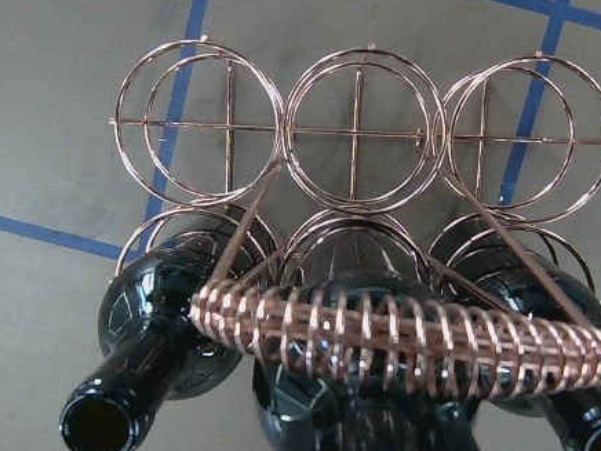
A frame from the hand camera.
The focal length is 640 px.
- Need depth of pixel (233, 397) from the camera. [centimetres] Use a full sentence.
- The distance from the camera to pixel (233, 397) is 47.6 cm.
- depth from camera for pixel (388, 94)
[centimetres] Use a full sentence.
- The distance from the camera to pixel (388, 94) is 43.5 cm.
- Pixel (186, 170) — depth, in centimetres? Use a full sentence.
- The estimated depth of pixel (186, 170) from the camera is 45.2 cm.
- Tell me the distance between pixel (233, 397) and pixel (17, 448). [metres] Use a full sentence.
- Between pixel (233, 397) and pixel (17, 448), the distance is 0.171 m.
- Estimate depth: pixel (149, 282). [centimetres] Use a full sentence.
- Seen from the camera, pixel (149, 282) lies at a depth of 30.0 cm.
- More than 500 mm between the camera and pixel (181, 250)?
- No.
